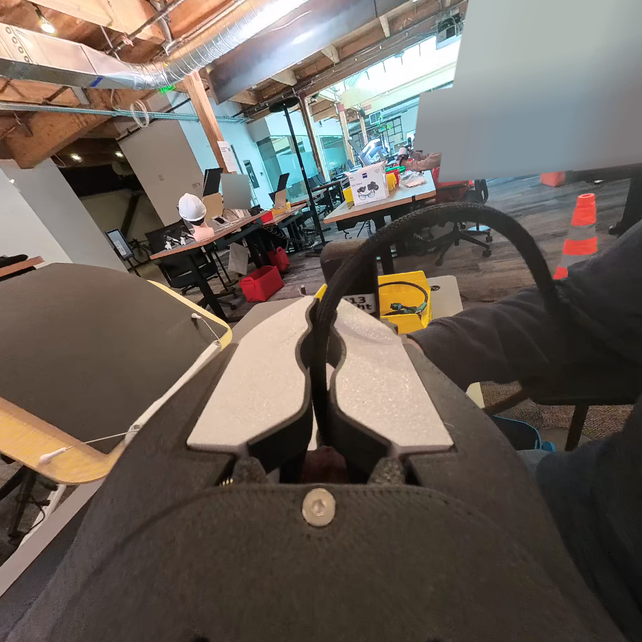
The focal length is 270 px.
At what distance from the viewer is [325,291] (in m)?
0.104

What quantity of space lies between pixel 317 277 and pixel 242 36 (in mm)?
2908

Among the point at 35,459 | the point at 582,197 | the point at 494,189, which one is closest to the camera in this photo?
the point at 35,459

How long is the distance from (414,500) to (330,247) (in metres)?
0.193

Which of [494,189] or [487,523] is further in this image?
[494,189]

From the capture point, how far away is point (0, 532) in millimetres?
1384

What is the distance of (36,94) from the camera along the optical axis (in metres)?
3.692

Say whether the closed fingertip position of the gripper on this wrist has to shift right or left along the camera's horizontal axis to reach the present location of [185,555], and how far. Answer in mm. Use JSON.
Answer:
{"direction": "left", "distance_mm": 22}

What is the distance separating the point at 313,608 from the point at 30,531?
7.057ft

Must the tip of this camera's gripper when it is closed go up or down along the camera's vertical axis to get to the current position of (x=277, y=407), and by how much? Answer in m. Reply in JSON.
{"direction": "down", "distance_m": 0.034}

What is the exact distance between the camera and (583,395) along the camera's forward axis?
32.8cm

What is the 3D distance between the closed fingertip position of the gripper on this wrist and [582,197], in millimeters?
1462

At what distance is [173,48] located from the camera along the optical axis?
11.852ft

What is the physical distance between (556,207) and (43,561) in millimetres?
4261

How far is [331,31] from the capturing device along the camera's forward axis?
10.778 feet

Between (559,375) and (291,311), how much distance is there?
35.5 cm

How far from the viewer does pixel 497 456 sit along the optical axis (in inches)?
2.40

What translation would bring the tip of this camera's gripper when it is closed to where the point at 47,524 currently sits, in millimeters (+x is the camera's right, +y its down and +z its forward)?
(-501, 384, 351)

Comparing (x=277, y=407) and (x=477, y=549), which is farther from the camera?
(x=277, y=407)

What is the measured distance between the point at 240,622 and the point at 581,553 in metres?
0.411

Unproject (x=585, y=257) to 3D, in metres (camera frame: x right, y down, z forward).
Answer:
(1.107, -0.266, 1.125)

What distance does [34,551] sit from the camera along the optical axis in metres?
0.456

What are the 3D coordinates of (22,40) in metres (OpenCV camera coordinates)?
(-2.633, -2.477, 2.379)

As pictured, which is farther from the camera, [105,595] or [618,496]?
[618,496]

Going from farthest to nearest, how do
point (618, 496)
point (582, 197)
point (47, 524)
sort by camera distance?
point (582, 197) → point (47, 524) → point (618, 496)

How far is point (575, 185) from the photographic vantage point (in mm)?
3401

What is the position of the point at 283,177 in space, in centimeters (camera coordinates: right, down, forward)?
(-51.3, -197.1, 370.6)
